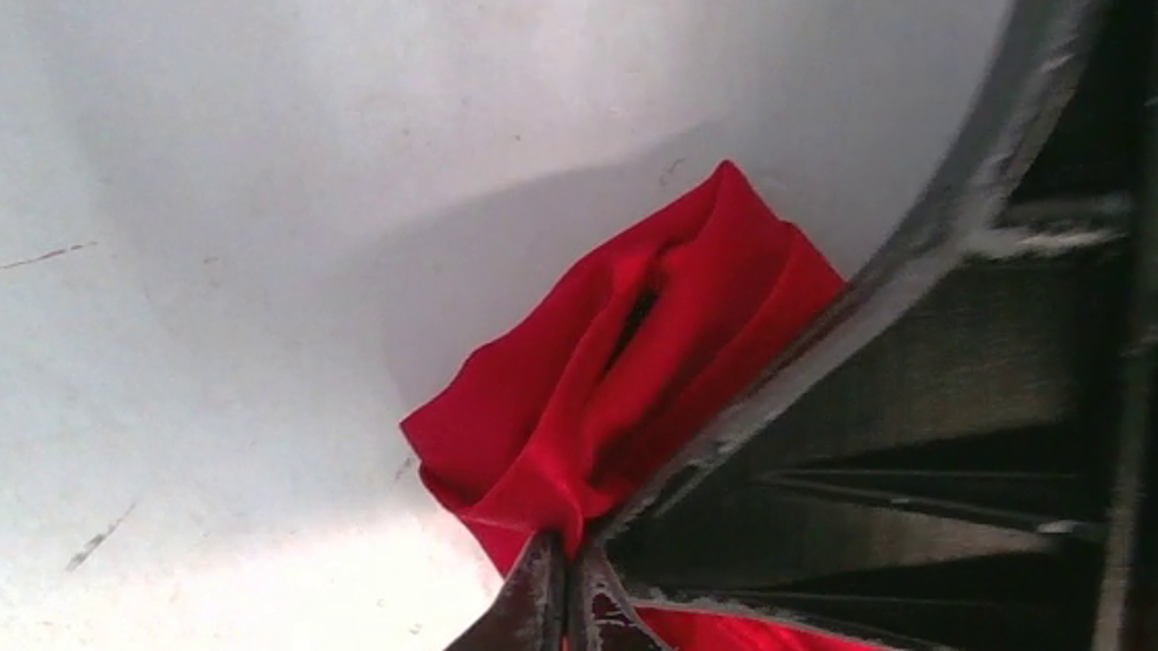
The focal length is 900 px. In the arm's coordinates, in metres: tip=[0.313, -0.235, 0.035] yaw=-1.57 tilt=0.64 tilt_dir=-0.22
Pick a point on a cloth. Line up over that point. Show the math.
Cloth: pixel (579, 398)
Where the gripper would land: (551, 518)
Error right in the image ≈ 0.002 m
Error up in the image ≈ 0.028 m
Image right, in the arm's axes = (cos(yaw), sin(yaw)) = (cos(-1.57), sin(-1.57)) = (0.001, -1.000)
Image up, in the arm's axes = (-sin(yaw), cos(yaw)) = (1.000, 0.001)
Move = error right × image right + error up × image up = 0.002 × (0.001, -1.000) + 0.028 × (1.000, 0.001) = (0.028, -0.002) m
New position = tip + move = (0.313, -0.235) + (0.028, -0.002) = (0.341, -0.237) m
Length of the move = √(0.028² + (-0.002)²) = 0.028 m
Already lined up (within 0.02 m)? 0.028 ≥ 0.02, so no
